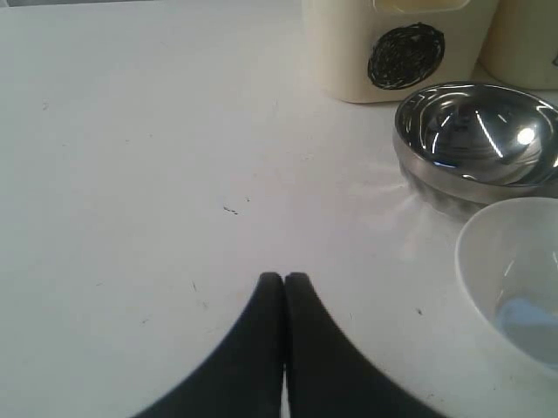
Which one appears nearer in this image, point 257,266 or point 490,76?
point 257,266

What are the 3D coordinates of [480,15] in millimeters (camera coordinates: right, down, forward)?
(156, -134, 332)

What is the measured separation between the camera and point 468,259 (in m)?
0.22

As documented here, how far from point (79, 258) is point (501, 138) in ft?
0.97

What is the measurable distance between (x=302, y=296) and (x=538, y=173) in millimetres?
246

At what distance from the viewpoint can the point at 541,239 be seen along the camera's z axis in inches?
9.33

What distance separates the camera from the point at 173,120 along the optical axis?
0.39 m

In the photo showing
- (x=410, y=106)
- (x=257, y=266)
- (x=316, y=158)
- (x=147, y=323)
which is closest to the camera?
(x=147, y=323)

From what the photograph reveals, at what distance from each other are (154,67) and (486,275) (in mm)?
388

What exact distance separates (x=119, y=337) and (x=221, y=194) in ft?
0.40

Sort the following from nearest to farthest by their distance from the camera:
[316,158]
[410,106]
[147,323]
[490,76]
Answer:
[147,323], [410,106], [316,158], [490,76]

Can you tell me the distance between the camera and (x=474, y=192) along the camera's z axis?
0.26 meters

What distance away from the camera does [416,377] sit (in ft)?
0.69

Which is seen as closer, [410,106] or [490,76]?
[410,106]

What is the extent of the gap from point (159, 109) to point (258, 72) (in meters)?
0.12

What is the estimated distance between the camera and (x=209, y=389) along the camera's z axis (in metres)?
0.07

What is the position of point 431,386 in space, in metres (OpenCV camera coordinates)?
(0.074, 0.094, 0.208)

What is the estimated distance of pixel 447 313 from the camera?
238mm

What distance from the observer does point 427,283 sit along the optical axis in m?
0.25

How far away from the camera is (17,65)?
477mm

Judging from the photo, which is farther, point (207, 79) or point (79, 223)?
point (207, 79)

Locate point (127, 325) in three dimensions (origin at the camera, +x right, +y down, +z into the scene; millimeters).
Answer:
(-81, 73, 234)

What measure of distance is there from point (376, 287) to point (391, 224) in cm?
5.4
